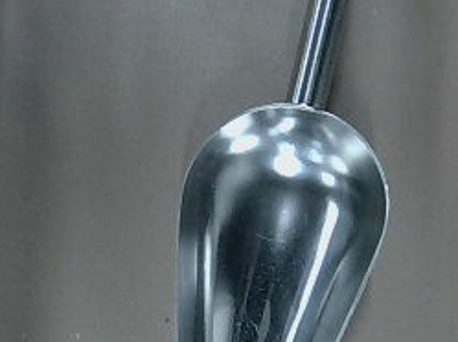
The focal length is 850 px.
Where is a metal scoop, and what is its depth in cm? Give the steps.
Pixel: (280, 256)
Edges: (210, 136), (379, 164)
Apparent size = √((379 - 210)² + (164 - 136)²) = 171 px
Physical size ≈ 8.0 cm
Distance = focal length · physical size / apparent size = 850 · 8.0 / 171 = 39.8 cm
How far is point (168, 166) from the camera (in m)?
0.436
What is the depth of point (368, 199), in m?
0.403
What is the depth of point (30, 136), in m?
0.435
